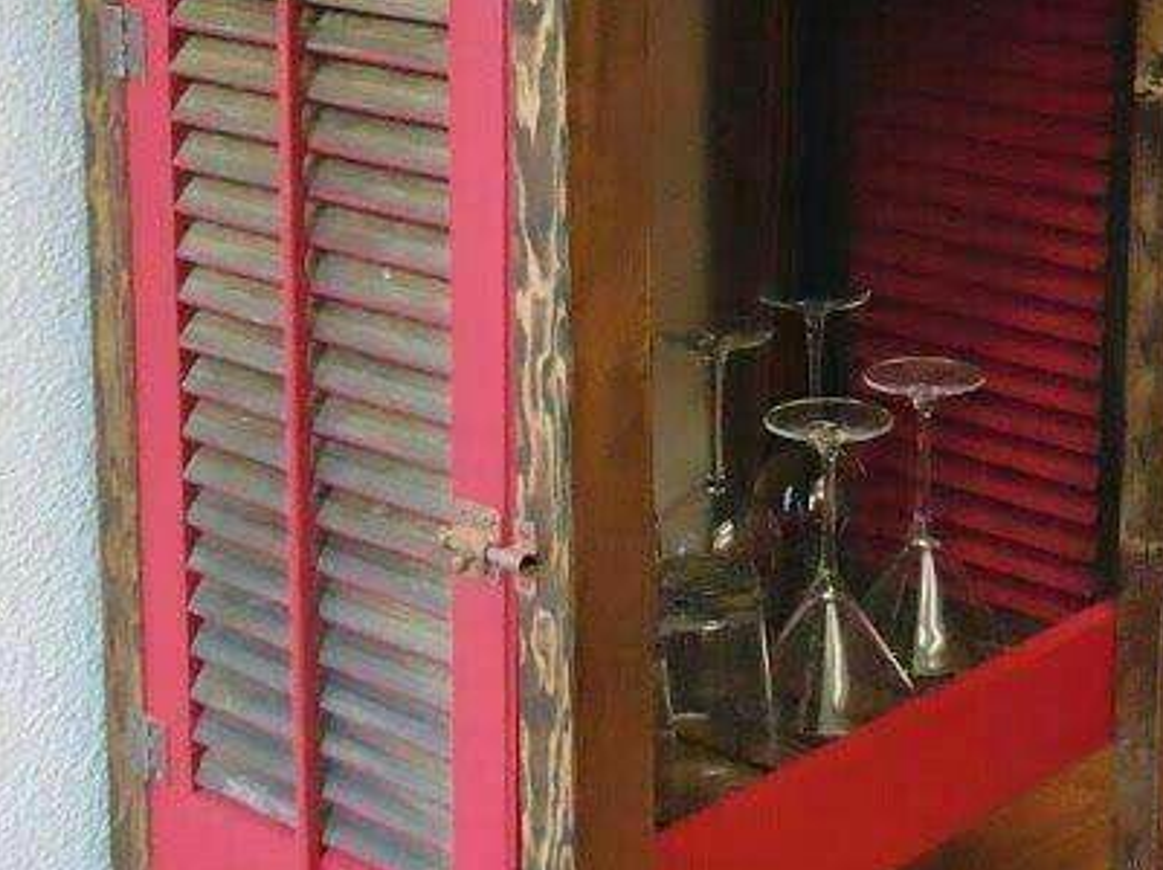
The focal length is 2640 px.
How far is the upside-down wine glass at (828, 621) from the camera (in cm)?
178.5
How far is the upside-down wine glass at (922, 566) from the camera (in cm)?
187.6
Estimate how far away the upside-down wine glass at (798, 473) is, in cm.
194.1
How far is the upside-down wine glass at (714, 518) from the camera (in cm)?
180.3
